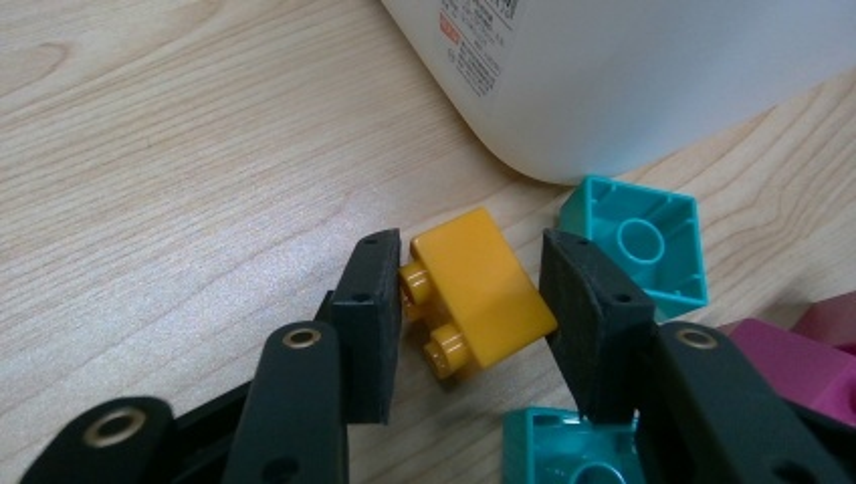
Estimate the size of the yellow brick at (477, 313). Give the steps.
Real span ≈ 2.9 cm
Endpoints: (435, 228), (501, 360)
Span in the image = √((501 − 435)² + (360 − 228)²) = 148 px
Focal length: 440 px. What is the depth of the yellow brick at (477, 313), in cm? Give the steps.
Depth = focal length × real span / span in the image = 440 × 2.9 / 148 = 8.6 cm
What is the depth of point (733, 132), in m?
0.16
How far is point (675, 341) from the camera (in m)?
0.07
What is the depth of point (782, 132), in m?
0.17
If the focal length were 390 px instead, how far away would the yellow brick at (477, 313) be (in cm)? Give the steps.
Depth = focal length × real span / span in the image = 390 × 2.9 / 148 = 7.6 cm
